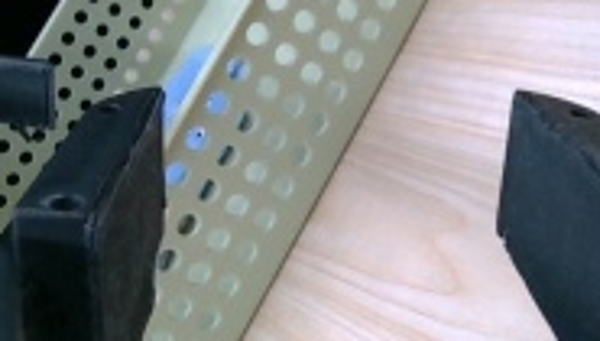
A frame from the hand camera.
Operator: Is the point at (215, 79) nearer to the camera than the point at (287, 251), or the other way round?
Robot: point at (215, 79)
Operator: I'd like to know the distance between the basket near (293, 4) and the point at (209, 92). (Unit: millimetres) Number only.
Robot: 48
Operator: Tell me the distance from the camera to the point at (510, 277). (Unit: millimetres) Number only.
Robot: 230
